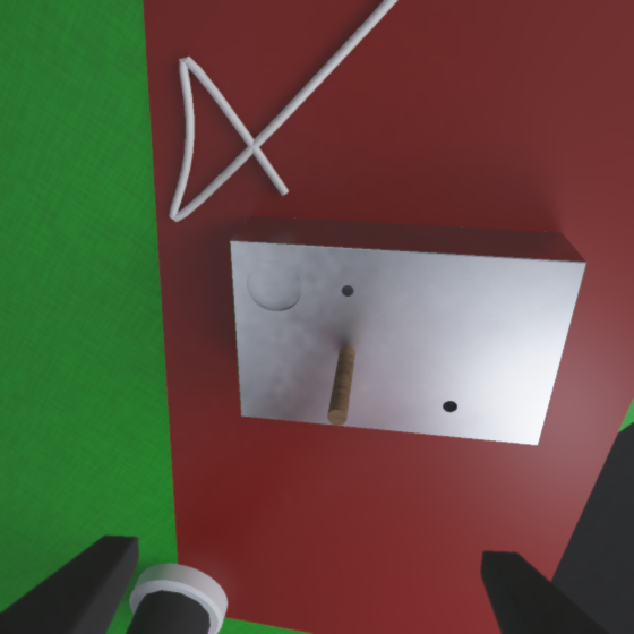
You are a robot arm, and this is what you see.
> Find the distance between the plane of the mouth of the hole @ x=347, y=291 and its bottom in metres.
0.006
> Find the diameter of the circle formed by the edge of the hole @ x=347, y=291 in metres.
0.007
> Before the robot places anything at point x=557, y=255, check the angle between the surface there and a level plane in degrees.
89
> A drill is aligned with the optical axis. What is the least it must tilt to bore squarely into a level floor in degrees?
29
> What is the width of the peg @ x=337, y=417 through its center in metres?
0.009
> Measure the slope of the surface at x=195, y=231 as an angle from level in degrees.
0
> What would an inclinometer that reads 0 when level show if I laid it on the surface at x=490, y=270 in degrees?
0
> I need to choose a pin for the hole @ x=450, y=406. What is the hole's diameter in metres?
0.009
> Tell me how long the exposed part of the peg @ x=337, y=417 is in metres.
0.060
